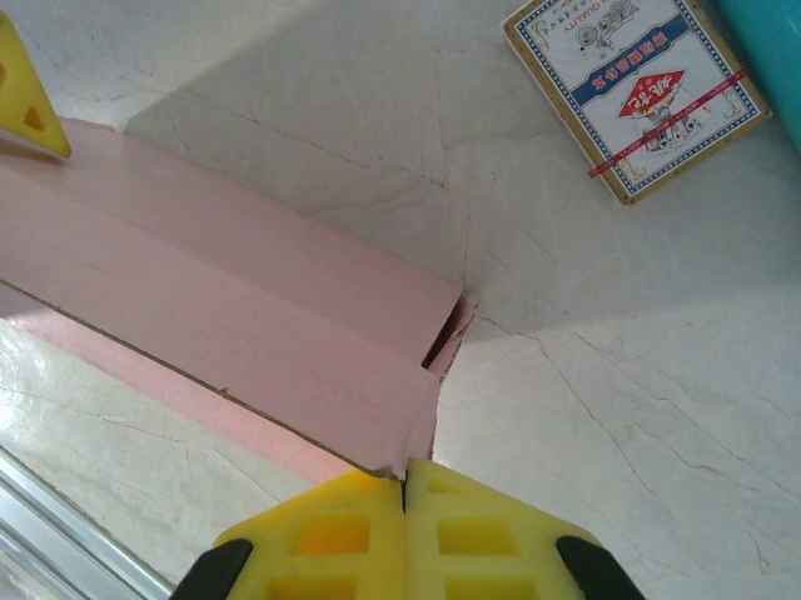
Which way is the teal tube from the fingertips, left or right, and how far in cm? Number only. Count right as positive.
+12.5
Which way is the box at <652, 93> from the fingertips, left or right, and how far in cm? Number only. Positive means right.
+9.5
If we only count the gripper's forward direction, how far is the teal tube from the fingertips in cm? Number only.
12.5
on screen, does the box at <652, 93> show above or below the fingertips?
above
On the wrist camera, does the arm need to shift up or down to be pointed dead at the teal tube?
up
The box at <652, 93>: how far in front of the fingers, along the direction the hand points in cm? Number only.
13.2
